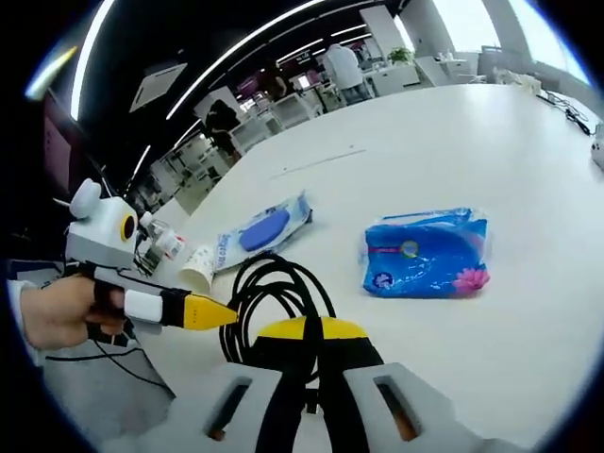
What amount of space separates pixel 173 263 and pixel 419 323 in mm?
636

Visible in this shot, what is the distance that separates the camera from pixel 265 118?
2.986 metres

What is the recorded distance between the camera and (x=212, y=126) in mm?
2811

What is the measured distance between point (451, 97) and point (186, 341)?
39.26 inches

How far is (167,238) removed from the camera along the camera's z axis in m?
0.335

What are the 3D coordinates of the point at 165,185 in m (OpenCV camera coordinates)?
(-4.186, -1.276, 4.517)

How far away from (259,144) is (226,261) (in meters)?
0.950

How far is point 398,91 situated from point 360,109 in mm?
2285

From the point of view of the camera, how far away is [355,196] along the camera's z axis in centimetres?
31.3

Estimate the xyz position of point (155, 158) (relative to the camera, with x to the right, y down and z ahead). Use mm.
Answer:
(-4465, -2056, 4136)

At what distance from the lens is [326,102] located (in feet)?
7.645

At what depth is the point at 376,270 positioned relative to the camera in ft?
0.646

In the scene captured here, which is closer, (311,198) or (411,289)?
(411,289)

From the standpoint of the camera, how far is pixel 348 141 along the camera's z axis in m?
0.493

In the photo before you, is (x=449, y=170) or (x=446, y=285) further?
(x=449, y=170)

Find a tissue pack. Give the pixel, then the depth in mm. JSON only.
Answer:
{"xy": [425, 253], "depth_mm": 176}

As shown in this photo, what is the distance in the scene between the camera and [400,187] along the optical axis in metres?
0.278

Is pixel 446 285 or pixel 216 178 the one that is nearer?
pixel 446 285
